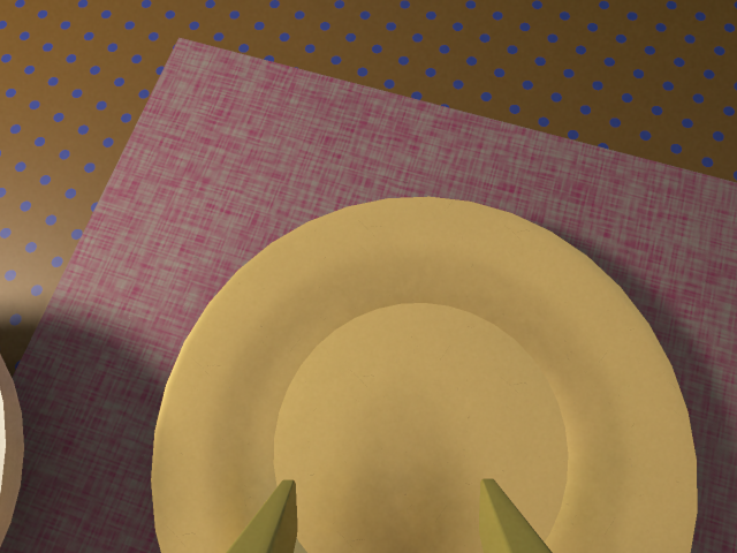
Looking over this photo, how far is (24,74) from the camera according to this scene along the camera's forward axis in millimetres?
296

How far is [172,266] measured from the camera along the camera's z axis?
0.26m

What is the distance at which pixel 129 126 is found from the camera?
0.28 meters

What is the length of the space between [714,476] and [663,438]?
3.1 centimetres

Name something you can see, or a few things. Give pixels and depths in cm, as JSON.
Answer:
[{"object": "plate", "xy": [424, 393], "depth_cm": 23.3}]

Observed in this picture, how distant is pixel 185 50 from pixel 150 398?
172mm

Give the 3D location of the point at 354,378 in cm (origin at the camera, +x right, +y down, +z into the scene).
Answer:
(-0.6, 4.2, 23.6)

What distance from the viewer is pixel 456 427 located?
228 millimetres

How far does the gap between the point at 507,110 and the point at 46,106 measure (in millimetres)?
228

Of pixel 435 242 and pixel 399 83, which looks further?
pixel 399 83

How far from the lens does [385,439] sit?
22.9 centimetres

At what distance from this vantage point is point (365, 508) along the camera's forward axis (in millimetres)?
222

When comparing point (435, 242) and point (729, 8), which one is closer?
point (435, 242)

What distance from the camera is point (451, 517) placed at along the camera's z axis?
0.22m

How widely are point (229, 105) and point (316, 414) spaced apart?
0.507ft

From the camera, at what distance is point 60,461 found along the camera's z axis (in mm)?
238

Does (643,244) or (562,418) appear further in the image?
(643,244)

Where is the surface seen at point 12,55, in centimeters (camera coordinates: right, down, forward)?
(-18.3, -11.3, 30.0)
